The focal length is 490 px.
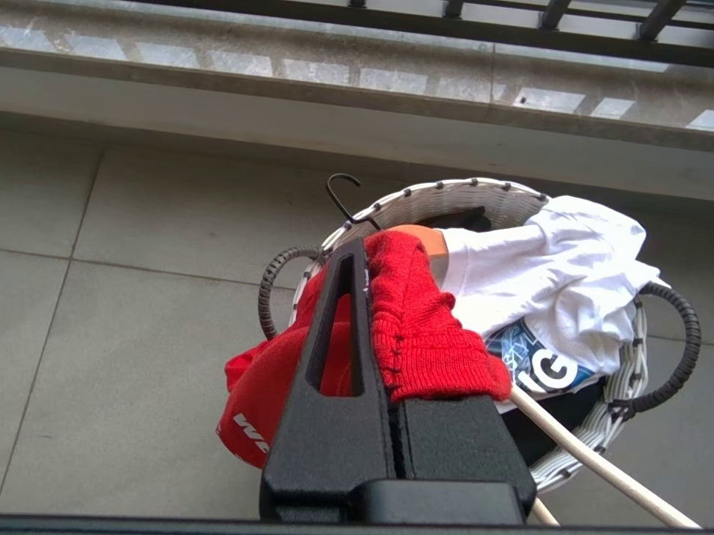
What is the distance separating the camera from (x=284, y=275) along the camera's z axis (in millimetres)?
887

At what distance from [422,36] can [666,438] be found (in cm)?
76.7

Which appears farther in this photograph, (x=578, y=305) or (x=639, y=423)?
(x=639, y=423)

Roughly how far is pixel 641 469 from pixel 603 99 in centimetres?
59.5

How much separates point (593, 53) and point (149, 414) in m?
0.881

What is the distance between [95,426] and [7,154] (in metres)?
0.578

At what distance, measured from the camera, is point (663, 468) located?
0.820 m

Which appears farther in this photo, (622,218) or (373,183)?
(373,183)

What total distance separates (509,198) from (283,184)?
0.484m

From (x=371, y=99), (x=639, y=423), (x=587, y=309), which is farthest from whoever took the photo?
(x=639, y=423)

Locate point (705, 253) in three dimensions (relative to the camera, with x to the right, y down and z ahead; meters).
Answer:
(0.650, -0.027, 0.936)

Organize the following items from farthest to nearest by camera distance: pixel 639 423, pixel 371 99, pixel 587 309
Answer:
pixel 639 423 → pixel 371 99 → pixel 587 309

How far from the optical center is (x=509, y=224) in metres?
0.622

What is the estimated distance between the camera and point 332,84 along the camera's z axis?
687 millimetres

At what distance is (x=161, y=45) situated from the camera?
69.8 cm

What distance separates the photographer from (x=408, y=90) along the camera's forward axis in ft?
2.258

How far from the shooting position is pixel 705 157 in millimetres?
767

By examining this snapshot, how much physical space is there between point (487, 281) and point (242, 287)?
480mm

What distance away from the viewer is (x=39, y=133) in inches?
37.06

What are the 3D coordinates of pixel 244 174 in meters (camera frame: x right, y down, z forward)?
(-0.222, -0.182, 0.941)

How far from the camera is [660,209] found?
3.063 feet

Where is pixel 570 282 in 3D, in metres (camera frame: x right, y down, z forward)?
(0.229, 0.017, 0.534)

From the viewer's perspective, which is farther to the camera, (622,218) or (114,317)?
(114,317)
